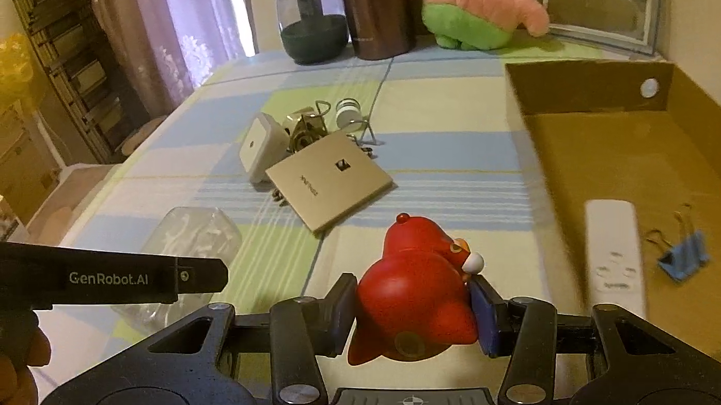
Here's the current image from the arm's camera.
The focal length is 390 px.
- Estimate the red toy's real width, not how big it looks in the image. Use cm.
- approx. 3.6 cm
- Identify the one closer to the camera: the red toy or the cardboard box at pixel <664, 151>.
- the red toy
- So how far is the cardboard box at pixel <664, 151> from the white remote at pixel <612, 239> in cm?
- approx. 17.0 cm
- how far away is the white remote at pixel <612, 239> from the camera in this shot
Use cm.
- approx. 24.1 cm
